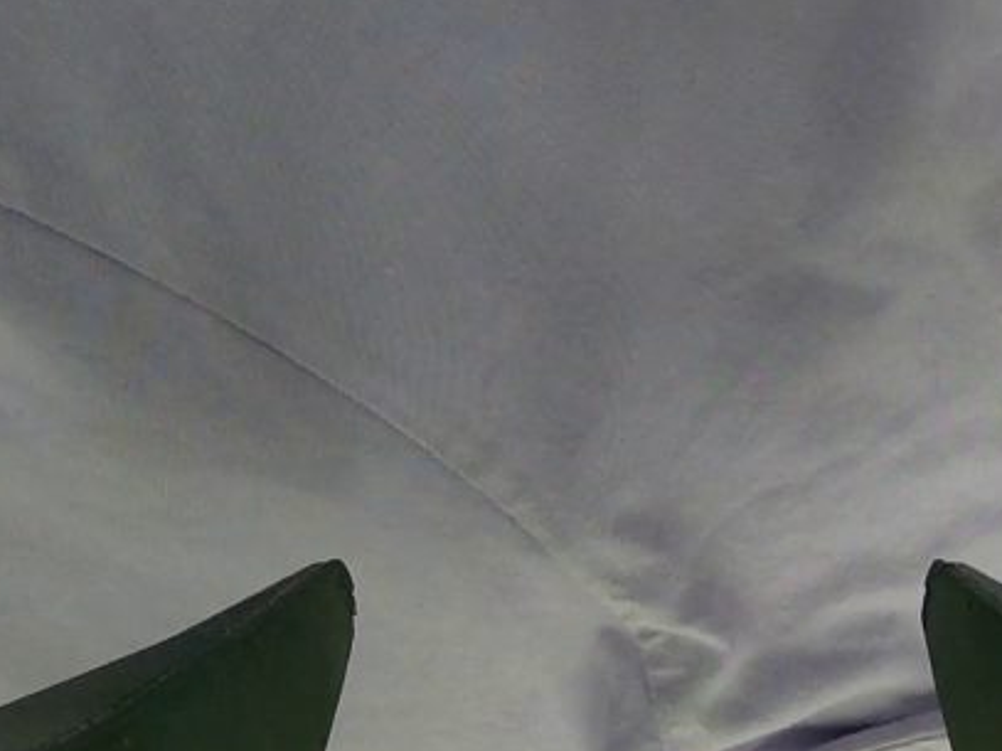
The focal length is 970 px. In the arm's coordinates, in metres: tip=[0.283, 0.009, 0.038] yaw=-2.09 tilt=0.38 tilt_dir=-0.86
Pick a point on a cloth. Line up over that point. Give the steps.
Cloth: pixel (643, 262)
Spot straight below the gripper: (607, 478)
Offset right in the picture ≈ 0.006 m
Offset up in the picture ≈ 0.040 m
Picture right, in the arm's axes = (cos(yaw), sin(yaw)) = (cos(-2.09), sin(-2.09)) = (-0.496, -0.868)
Picture up, in the arm's axes = (-sin(yaw), cos(yaw)) = (0.868, -0.496)
Move = offset right * picture right + offset up * picture up = 0.006 * (-0.496, -0.868) + 0.040 * (0.868, -0.496) = (0.032, -0.025) m
Goal = tip + move = (0.283, 0.009) + (0.032, -0.025) = (0.315, -0.016) m
Distance to move = sqrt(0.032^2 + (-0.025)^2) = 0.041 m
Already lined up (within 0.02 m)? 0.041 >= 0.02, so no
